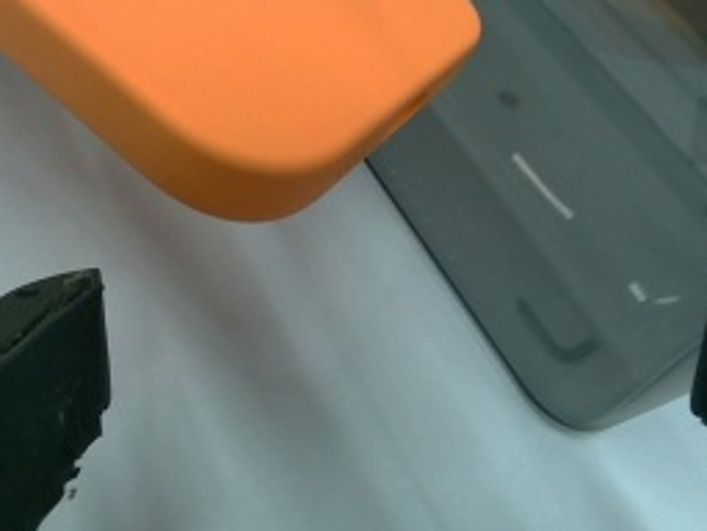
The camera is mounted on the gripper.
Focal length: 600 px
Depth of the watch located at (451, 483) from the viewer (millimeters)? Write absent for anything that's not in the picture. absent
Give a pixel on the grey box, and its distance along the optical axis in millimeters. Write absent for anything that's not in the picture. (608, 189), 230 millimetres
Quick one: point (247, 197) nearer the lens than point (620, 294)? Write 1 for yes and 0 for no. 1
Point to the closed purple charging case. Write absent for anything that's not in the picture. absent
